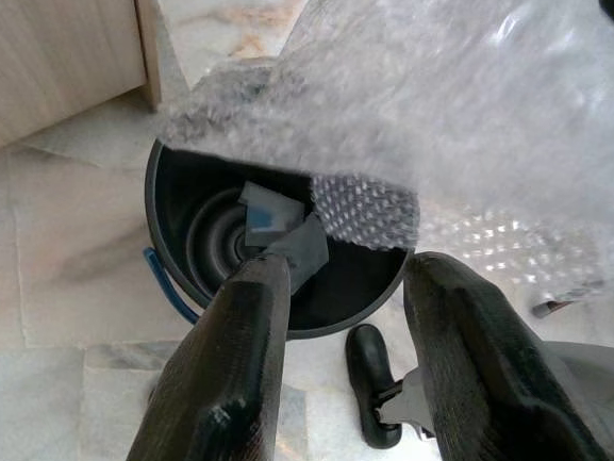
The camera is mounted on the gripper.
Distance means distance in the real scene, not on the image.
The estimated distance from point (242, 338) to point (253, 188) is 65 cm.
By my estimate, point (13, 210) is 63 cm from the camera.
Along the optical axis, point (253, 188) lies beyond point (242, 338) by 64 cm.
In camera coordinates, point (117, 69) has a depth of 57 cm.
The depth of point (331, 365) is 69 cm.
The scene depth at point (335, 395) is 68 cm.
